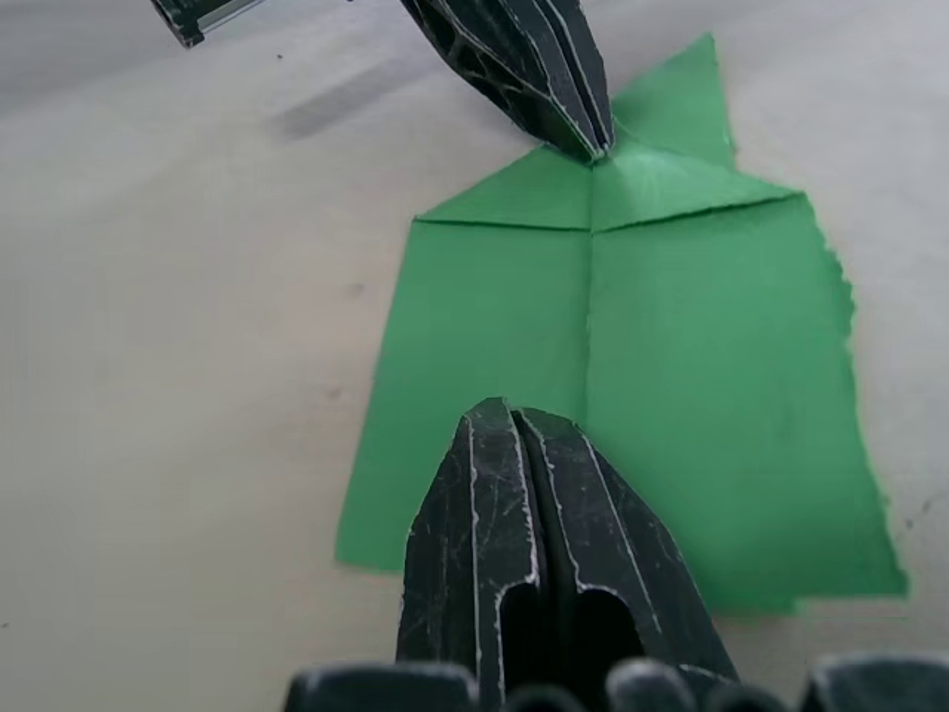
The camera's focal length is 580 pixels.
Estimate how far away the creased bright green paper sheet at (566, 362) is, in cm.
10.8
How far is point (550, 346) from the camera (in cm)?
11.3
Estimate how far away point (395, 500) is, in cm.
10.3
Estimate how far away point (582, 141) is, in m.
0.134
